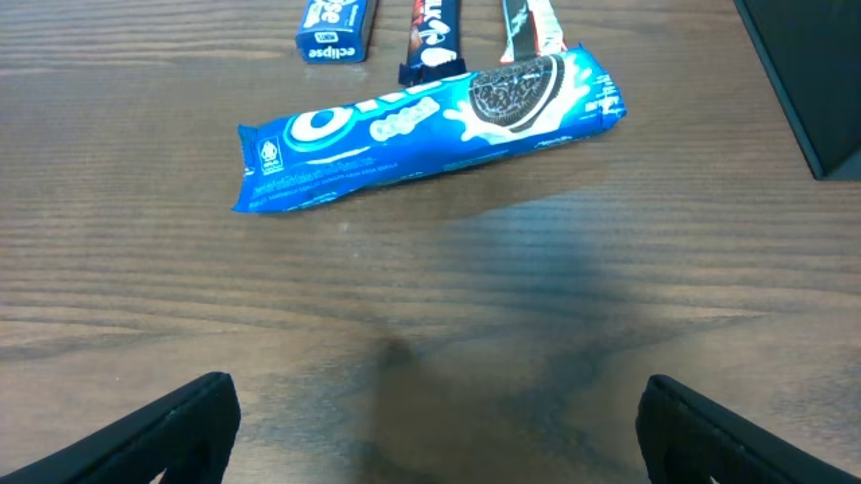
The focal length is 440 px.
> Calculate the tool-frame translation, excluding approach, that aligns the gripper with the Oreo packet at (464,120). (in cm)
1.4 centimeters to the right / 3.6 centimeters up.
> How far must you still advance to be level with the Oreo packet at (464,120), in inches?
5.0 inches.
